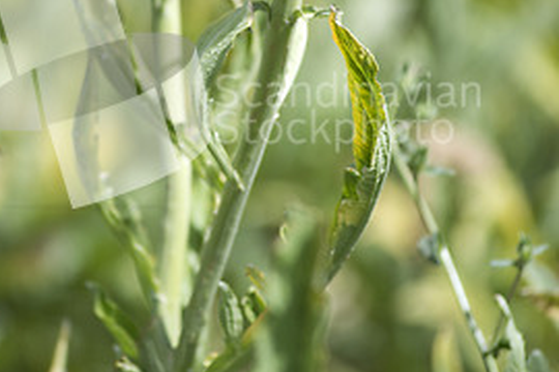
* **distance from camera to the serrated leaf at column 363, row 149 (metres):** 0.672
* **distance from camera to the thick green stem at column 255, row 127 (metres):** 0.698
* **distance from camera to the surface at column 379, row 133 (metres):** 0.664
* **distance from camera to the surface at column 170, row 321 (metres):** 0.756
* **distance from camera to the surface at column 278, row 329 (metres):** 0.610
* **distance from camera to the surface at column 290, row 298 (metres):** 0.613
